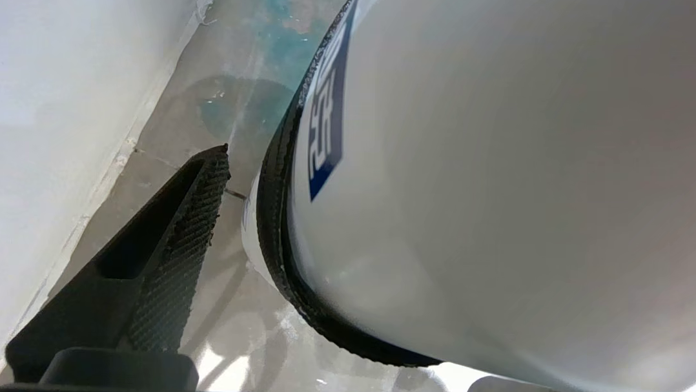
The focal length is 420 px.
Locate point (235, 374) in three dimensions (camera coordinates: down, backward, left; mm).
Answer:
(102, -238, 64)

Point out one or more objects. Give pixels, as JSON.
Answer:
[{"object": "white plastic bottle", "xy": [506, 181]}]

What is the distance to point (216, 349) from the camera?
0.237m

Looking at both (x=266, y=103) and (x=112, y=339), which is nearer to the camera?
(x=112, y=339)

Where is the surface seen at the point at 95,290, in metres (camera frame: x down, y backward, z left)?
(0.016, -0.071, 0.044)

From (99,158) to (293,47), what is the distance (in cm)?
13.4

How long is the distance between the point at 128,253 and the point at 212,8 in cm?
22.4

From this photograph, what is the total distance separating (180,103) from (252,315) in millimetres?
134

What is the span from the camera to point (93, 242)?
23.3cm

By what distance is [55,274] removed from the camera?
223 millimetres

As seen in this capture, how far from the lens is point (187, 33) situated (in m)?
0.257

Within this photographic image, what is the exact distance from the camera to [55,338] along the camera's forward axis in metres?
0.064

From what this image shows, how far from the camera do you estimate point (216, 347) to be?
0.237 metres

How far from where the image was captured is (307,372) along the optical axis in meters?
0.249

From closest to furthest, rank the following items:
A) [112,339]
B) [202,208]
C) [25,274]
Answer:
[112,339], [202,208], [25,274]

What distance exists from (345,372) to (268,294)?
67mm

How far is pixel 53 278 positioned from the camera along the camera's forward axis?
22.3cm

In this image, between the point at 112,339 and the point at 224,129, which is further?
the point at 224,129
